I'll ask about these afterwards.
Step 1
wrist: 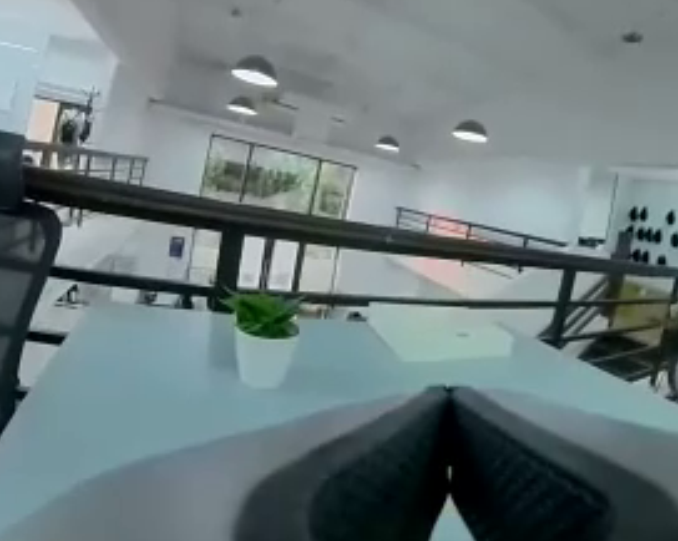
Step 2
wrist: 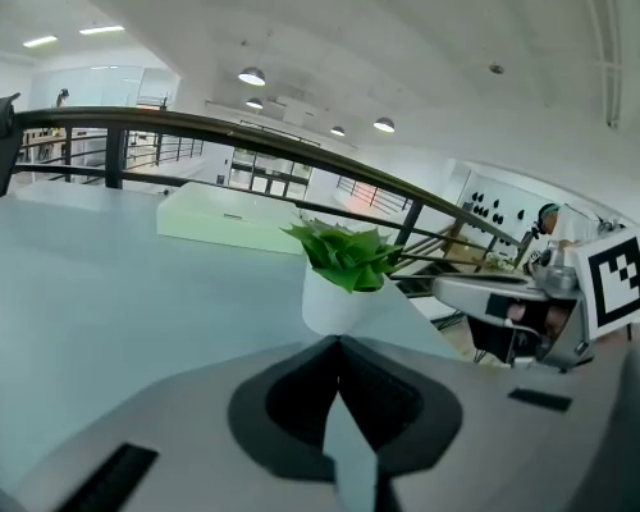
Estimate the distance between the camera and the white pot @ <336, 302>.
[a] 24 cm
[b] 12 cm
a
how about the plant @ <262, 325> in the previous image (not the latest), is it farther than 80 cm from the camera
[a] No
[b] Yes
a
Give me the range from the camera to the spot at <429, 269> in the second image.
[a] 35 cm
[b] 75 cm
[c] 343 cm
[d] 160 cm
c
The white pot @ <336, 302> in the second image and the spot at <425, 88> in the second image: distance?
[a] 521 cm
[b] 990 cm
a
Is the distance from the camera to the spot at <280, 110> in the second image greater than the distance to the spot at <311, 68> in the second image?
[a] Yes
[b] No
a
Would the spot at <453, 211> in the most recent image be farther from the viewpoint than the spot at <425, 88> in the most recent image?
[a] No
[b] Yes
a
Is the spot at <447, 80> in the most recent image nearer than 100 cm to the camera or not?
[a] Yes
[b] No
b
